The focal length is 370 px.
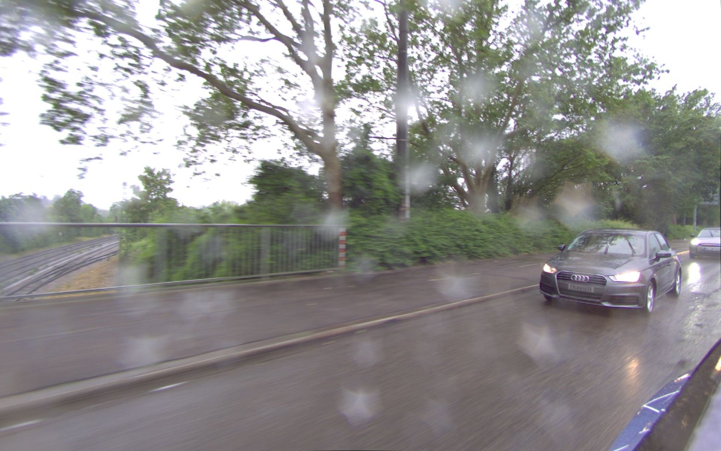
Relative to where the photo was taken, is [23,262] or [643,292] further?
[643,292]

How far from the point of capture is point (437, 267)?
10.8 m

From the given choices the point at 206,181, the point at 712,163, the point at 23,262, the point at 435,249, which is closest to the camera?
the point at 23,262

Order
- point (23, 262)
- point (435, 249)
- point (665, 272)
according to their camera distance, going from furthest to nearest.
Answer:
1. point (435, 249)
2. point (665, 272)
3. point (23, 262)

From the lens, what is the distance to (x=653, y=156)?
3220 centimetres

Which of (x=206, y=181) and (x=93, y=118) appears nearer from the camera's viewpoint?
(x=93, y=118)

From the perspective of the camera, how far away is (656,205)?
3400 cm

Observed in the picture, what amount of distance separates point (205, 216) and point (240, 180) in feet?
24.2

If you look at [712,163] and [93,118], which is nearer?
[93,118]

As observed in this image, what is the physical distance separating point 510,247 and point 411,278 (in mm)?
8419

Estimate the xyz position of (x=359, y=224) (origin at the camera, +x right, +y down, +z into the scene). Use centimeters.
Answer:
(11, 8, 1032)

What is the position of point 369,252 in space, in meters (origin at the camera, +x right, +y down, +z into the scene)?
(0.37, 0.80, 9.85)

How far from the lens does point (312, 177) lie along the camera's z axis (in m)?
11.6

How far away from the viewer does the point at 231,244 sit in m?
8.83

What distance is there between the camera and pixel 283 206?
29.9 ft

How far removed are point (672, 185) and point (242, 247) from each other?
121ft

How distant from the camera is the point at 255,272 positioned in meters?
8.63

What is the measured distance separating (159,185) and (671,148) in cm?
5817

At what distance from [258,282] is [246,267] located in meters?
1.65

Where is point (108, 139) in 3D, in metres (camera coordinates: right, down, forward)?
(-7.86, -2.49, 11.86)

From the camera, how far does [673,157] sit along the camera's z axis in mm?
29820

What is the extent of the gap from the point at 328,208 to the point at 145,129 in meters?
6.97

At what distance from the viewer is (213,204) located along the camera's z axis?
58.2 feet
